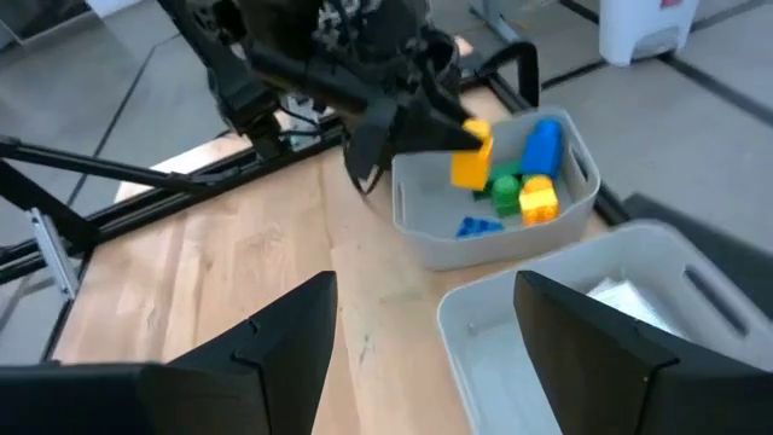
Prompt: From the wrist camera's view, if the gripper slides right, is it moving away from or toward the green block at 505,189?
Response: Toward

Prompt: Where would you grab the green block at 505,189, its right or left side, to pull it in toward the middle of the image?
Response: Left

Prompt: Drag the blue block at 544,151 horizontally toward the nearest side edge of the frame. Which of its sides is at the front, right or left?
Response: Right

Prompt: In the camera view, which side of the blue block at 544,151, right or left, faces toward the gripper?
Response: Left

